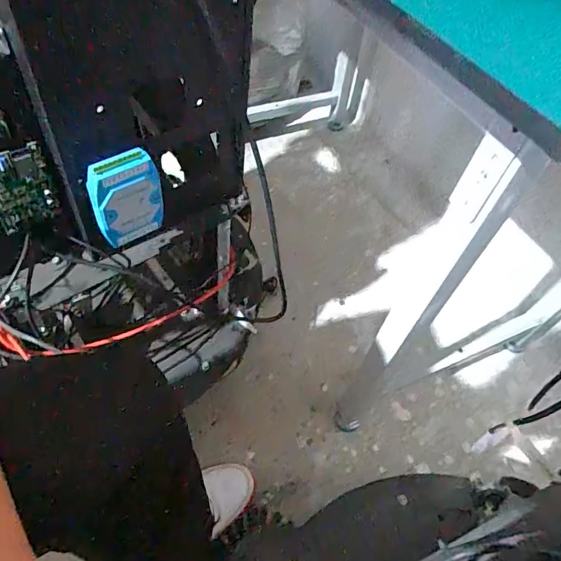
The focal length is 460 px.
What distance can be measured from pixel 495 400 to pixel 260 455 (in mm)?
504

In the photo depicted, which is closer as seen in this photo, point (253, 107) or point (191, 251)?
point (191, 251)

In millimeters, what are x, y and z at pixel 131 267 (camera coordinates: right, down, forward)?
(-183, -16, 559)

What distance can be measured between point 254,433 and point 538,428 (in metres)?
0.578

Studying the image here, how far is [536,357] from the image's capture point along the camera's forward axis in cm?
104.4

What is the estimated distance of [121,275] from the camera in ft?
1.822

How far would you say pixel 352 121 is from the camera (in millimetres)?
1497

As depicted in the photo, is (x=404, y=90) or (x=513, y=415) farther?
(x=404, y=90)

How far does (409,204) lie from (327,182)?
0.790ft

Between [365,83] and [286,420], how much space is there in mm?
1016

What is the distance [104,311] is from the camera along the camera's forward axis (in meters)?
0.591

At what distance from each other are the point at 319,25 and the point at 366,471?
109.3 centimetres

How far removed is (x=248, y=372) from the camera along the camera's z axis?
936 millimetres

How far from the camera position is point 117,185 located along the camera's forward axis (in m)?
0.434

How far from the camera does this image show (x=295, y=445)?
0.872 meters

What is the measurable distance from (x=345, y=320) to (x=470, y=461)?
0.356m

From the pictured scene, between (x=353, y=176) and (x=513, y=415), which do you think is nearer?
(x=513, y=415)

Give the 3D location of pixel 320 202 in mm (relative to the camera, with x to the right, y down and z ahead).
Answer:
(109, -216, 1265)

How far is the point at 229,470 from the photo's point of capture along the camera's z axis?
790 millimetres

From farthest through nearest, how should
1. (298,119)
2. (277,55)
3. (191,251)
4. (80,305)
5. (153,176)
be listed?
(298,119), (277,55), (191,251), (80,305), (153,176)

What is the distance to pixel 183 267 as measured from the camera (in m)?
0.636

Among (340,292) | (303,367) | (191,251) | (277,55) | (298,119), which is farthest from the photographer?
(298,119)

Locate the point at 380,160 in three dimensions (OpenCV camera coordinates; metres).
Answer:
(0.300, -0.363, 1.373)
